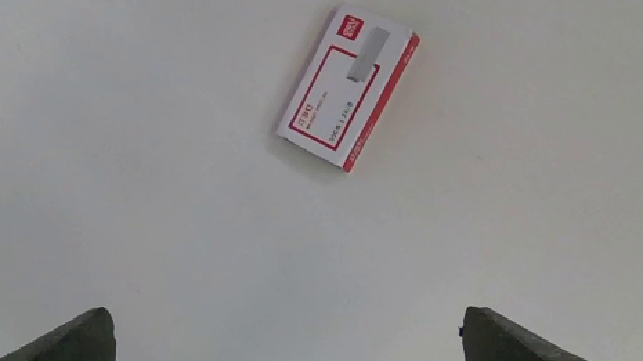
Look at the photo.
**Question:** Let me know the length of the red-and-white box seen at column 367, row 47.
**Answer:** About 0.068 meters

